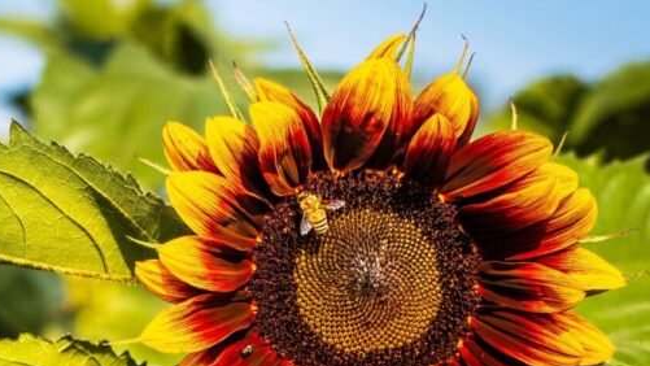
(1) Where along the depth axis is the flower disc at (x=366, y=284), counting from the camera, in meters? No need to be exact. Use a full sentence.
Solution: The depth of the flower disc at (x=366, y=284) is 0.54 m.
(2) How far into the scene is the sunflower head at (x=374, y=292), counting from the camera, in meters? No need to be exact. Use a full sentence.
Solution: The sunflower head at (x=374, y=292) lies at roughly 0.54 m from the camera.
